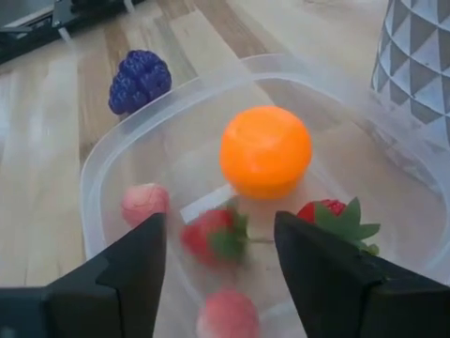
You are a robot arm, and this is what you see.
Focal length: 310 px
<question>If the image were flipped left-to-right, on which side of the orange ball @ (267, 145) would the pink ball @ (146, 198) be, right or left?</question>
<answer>right</answer>
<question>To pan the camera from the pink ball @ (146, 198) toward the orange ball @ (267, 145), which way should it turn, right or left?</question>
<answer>right</answer>
